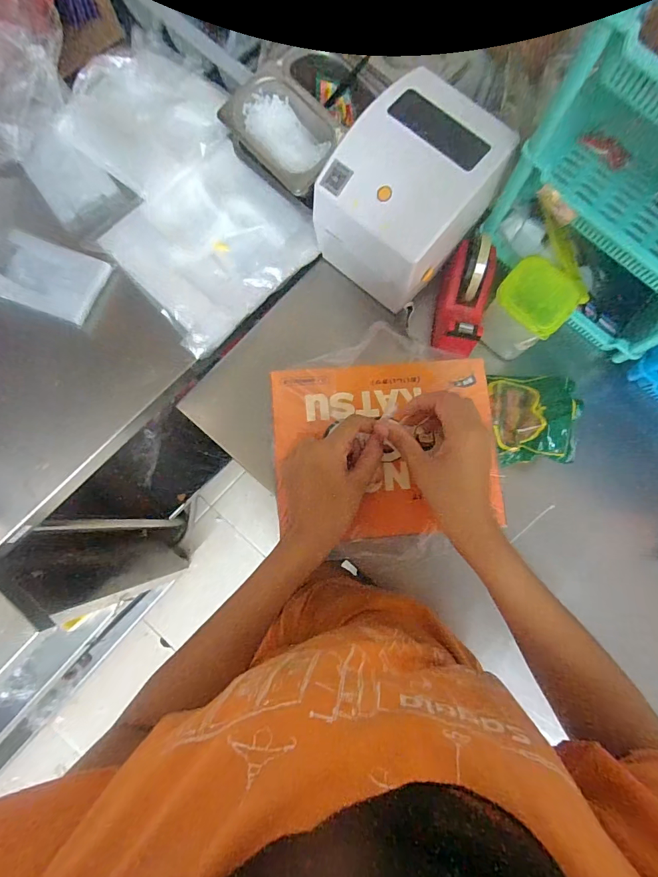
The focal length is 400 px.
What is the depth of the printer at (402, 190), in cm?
54.4
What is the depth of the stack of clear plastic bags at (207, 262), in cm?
60.7
